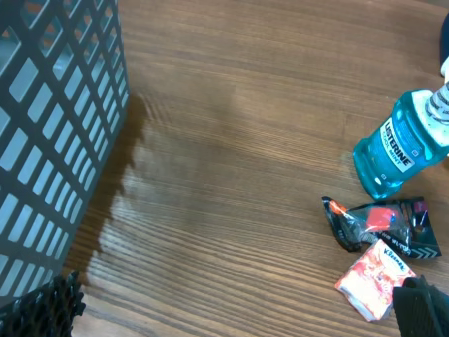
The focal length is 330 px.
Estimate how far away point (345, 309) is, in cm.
35.9
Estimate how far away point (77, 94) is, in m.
0.261
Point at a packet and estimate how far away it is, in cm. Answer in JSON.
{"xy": [379, 271], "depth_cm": 34.6}
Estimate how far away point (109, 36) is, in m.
0.297
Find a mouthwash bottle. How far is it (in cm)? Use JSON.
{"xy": [412, 141], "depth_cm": 31.7}
